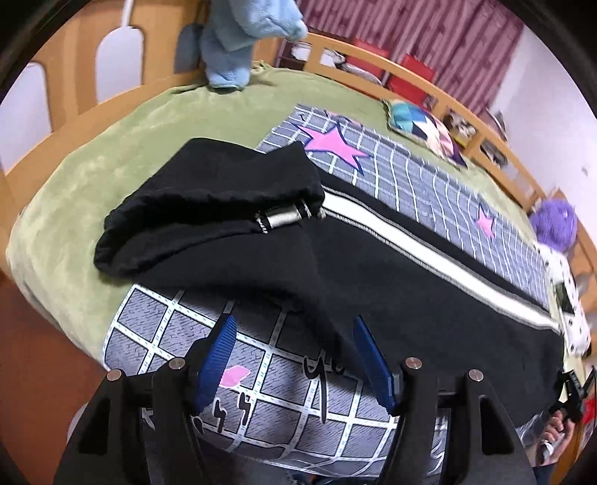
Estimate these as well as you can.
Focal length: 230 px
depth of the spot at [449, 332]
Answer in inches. 8.7 inches
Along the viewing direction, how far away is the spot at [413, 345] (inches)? 7.9 inches
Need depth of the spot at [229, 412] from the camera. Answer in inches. 5.4 inches
